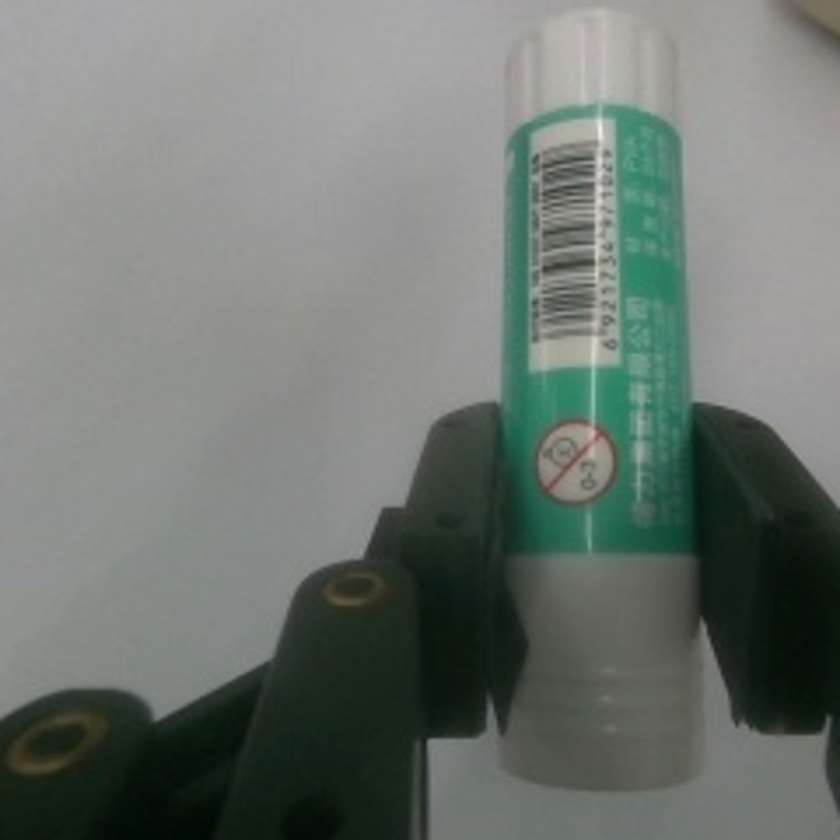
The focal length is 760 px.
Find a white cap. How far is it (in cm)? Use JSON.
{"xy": [596, 61], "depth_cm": 9.2}
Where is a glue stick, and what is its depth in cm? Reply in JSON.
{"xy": [600, 733], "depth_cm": 7.4}
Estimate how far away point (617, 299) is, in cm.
8.2
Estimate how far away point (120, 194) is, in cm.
18.7
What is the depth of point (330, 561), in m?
0.162
